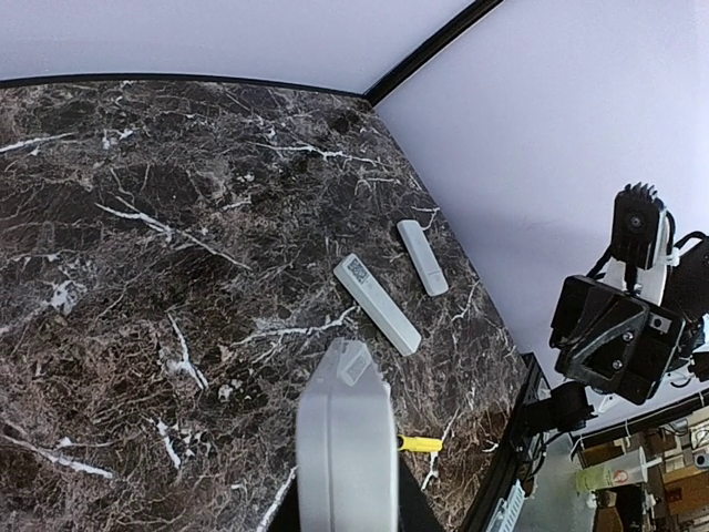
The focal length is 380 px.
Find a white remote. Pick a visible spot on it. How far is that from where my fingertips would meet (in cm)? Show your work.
Where the fingertips would meet: at (354, 469), depth ≈ 9.2 cm
White remote: at (352, 274), depth ≈ 46.0 cm
Forward = object depth - fingertip depth = 46.0 - 9.2 = 36.8 cm
Right of the fingertips ≈ 0.7 cm
Down from the fingertips ≈ -4.6 cm
Straight-line distance = √(forward² + right² + down²) = √(36.8² + 0.7² + (-4.6)²) = 37.1 cm
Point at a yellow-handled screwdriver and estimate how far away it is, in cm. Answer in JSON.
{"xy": [414, 443], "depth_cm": 40.9}
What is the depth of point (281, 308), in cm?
39.2
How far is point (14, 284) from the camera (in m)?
0.215
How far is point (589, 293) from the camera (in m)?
0.225
